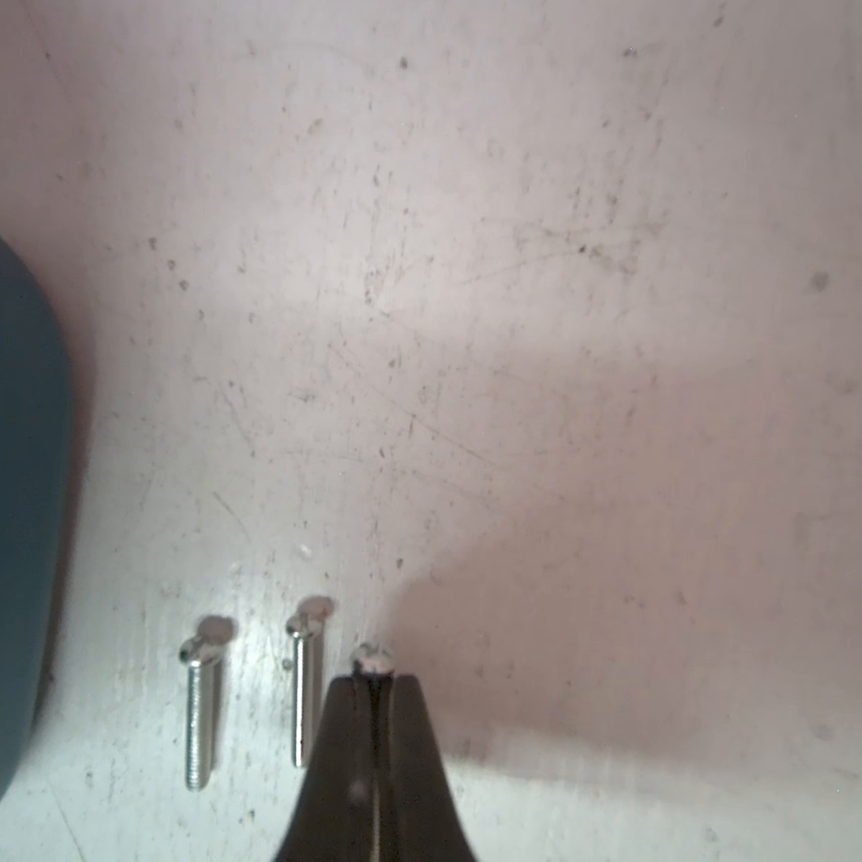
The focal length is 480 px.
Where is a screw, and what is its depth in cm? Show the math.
Position in the image: (199, 654)
Opposite edges: (201, 636), (201, 788)
Size in pixels = 788 − 636 = 152 px
True size ≈ 3.5 cm
Depth = focal length × true size ÷ size in pixels = 480 × 3.5 ÷ 152 = 11.1 cm
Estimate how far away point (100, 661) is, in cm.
11.6
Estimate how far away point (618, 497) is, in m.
0.103
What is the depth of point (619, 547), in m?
0.103
